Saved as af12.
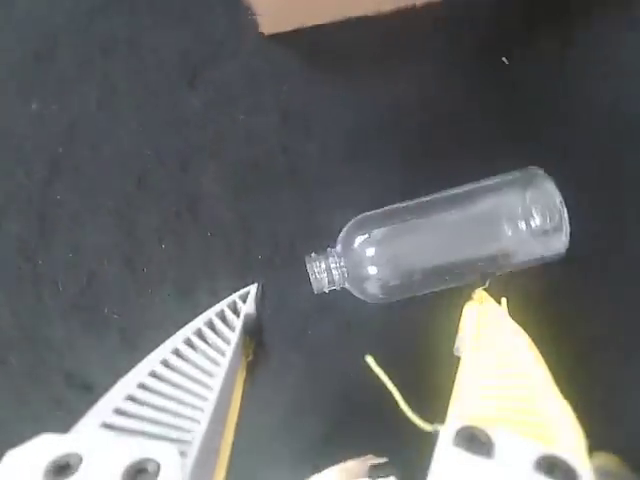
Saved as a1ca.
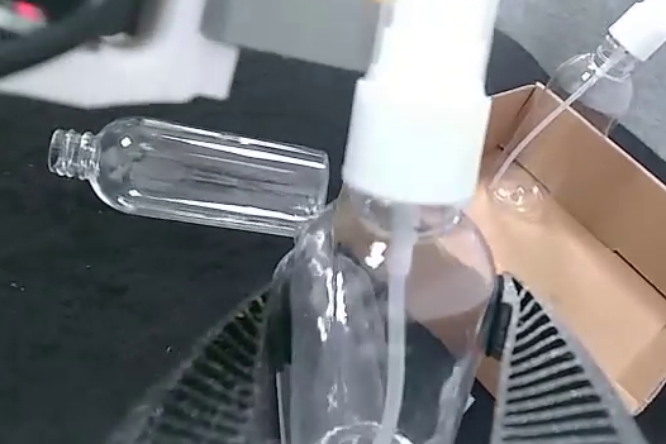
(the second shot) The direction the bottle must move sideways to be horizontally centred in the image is right.
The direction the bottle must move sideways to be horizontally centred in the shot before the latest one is left.
